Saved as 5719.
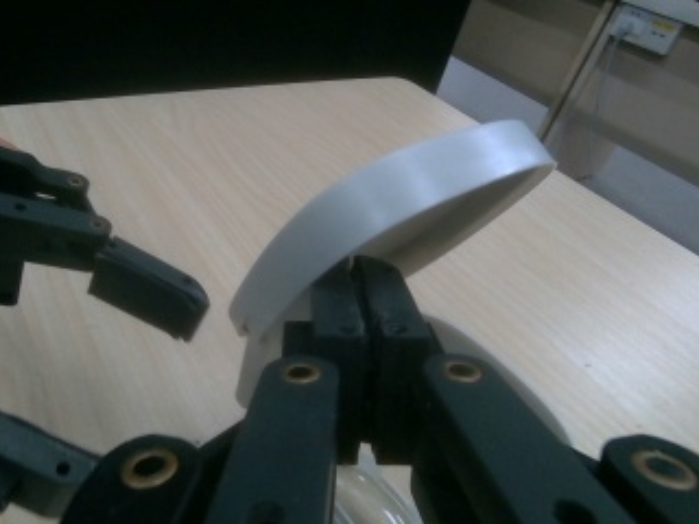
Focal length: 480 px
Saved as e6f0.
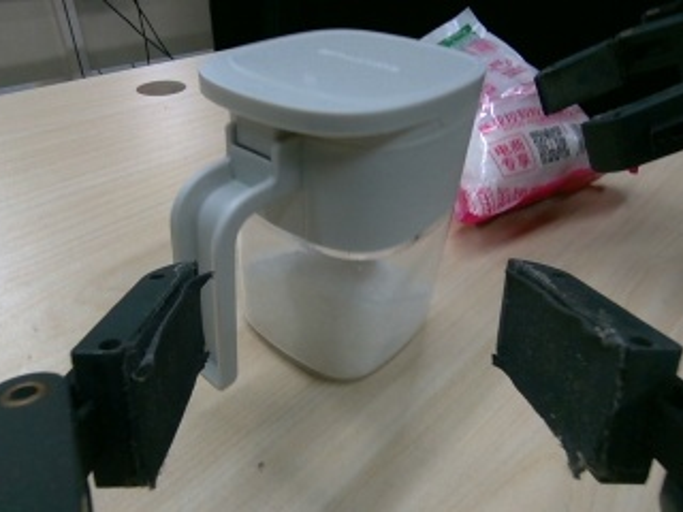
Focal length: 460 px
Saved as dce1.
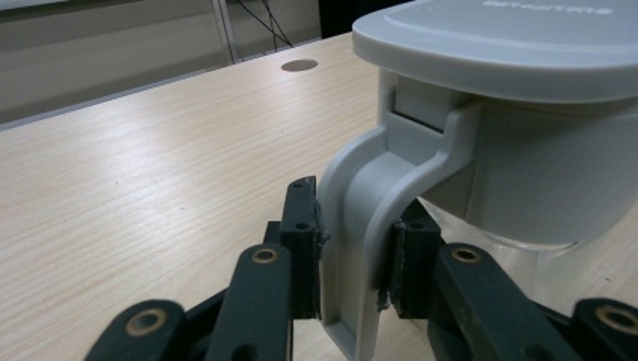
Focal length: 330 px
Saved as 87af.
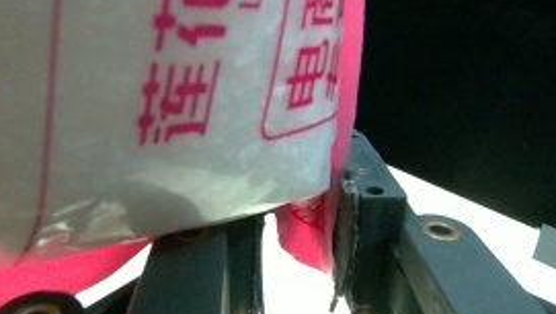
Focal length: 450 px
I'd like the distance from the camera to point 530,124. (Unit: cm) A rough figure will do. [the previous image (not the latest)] 6cm
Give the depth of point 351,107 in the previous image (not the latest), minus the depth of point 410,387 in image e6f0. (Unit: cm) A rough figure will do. 13cm
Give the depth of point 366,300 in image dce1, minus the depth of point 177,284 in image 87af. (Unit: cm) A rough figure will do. 2cm
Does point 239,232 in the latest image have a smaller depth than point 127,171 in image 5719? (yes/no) yes
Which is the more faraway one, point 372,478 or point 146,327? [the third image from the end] point 372,478
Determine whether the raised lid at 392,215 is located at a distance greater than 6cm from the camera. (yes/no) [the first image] yes
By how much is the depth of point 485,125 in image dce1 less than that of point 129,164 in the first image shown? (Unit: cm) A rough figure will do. 30cm
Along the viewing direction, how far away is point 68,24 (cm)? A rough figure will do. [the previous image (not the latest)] 129cm
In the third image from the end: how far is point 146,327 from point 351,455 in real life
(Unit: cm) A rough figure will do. 11cm
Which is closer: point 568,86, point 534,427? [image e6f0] point 534,427
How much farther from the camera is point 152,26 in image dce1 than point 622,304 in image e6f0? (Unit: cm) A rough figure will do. 124cm
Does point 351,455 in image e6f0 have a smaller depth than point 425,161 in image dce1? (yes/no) no
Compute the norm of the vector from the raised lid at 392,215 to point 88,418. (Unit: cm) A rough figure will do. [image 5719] 19cm
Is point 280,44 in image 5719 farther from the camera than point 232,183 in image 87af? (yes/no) yes
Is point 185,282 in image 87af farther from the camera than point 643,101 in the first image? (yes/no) no
